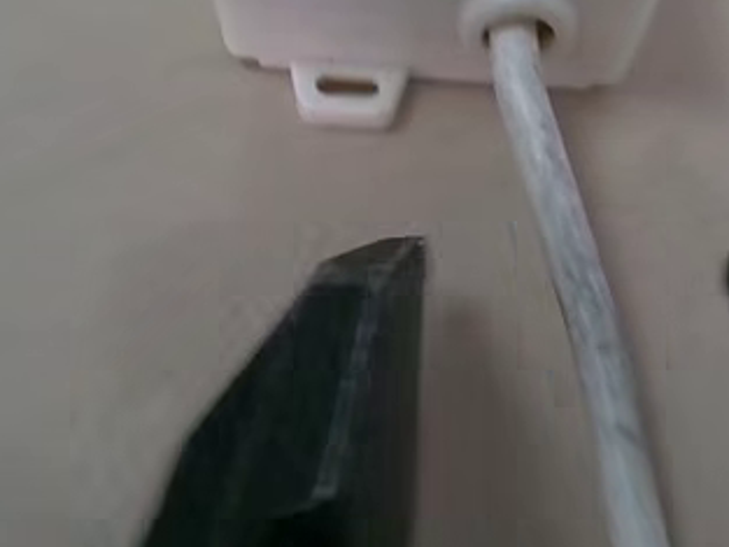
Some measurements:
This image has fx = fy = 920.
the spot at pixel 529,38 z-depth: 0.131 m
the spot at pixel 243,266 range from camera: 0.139 m
the spot at pixel 404,126 camera depth: 0.150 m
